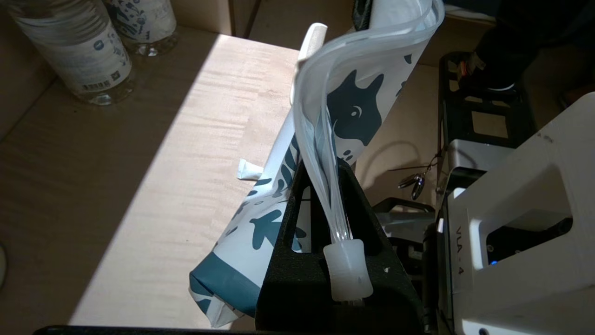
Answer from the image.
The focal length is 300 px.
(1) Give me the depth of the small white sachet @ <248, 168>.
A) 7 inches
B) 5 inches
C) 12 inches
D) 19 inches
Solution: C
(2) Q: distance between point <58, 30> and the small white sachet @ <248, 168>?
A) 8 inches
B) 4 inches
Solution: A
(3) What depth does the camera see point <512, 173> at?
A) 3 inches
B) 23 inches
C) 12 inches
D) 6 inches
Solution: C
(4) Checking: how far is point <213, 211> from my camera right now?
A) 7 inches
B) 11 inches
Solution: B
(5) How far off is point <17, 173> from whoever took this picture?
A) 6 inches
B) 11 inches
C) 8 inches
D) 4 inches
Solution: B
